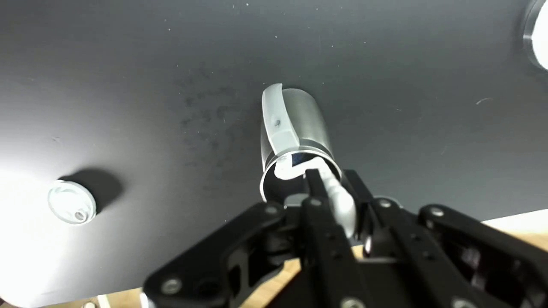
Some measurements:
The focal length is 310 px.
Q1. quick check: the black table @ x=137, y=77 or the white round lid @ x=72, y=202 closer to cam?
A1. the black table

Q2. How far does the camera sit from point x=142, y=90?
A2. 0.502 metres

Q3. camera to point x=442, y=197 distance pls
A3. 0.600 metres

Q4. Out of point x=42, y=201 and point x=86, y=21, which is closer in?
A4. point x=86, y=21

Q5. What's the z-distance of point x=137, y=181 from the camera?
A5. 0.573 metres

